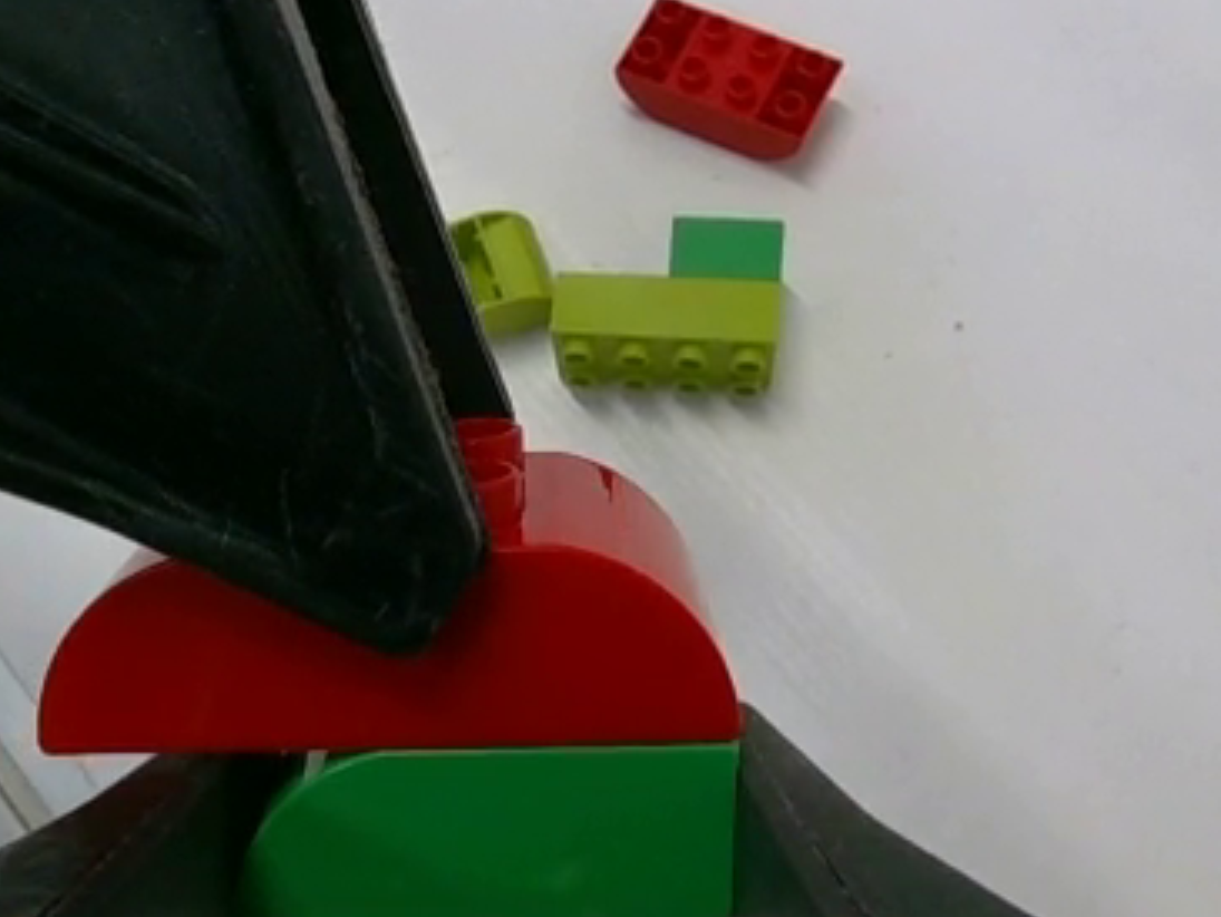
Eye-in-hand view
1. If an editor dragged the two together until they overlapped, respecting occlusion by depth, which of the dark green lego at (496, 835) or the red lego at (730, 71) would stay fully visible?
the dark green lego
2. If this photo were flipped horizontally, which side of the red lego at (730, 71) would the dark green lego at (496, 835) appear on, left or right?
right
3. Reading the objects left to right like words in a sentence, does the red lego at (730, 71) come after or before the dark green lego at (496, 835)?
after
